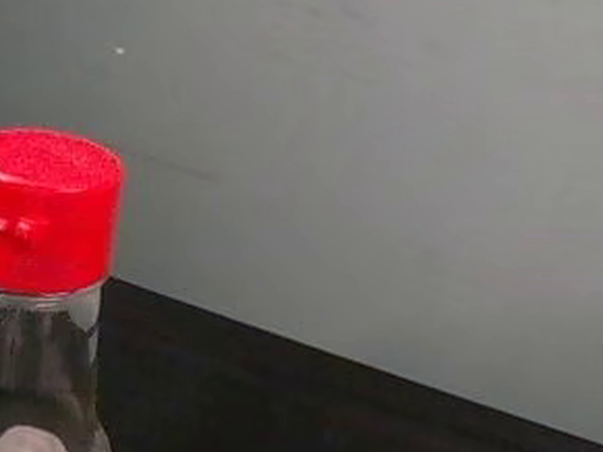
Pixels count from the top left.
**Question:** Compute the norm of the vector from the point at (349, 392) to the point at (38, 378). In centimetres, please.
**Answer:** 26.3

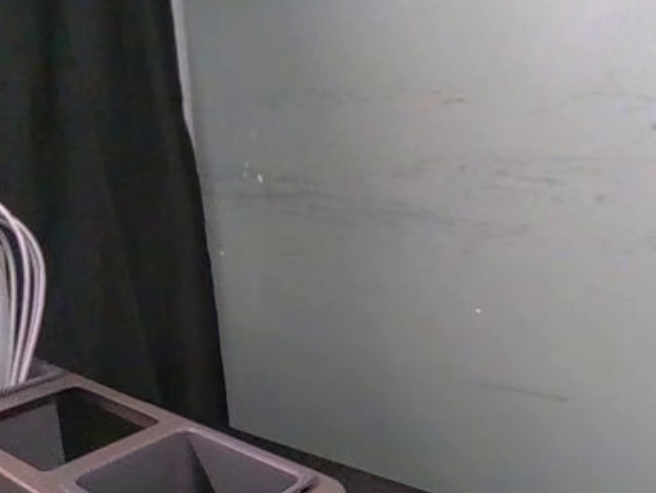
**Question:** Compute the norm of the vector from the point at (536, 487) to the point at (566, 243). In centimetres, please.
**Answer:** 29.5

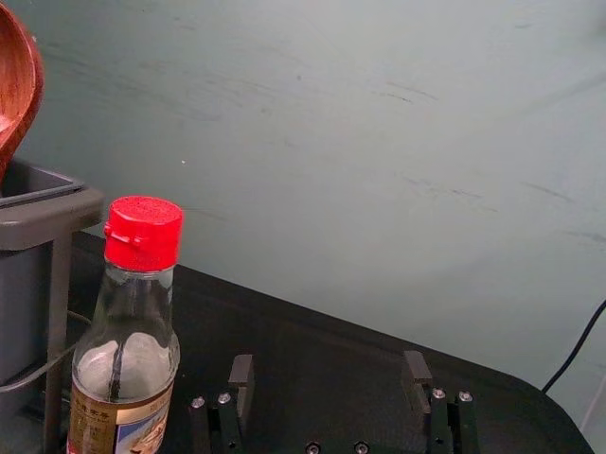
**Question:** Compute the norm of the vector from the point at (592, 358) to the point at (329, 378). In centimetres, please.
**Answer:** 66.7

